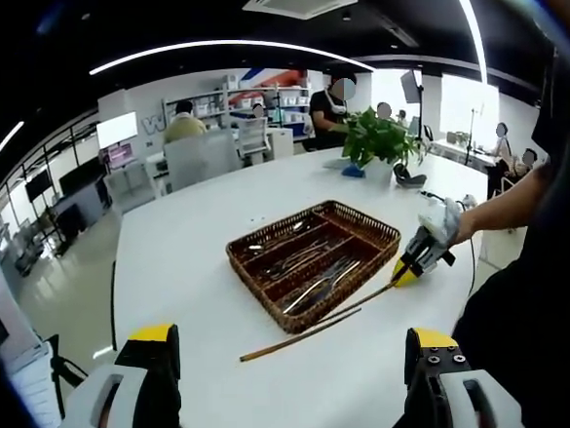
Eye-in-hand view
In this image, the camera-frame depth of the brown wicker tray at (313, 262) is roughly 396 mm.
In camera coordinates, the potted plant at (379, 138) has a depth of 721 mm.
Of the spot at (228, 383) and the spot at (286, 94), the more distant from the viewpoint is the spot at (286, 94).
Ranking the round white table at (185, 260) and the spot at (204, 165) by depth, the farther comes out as the spot at (204, 165).
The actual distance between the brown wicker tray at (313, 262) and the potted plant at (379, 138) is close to 607 mm.
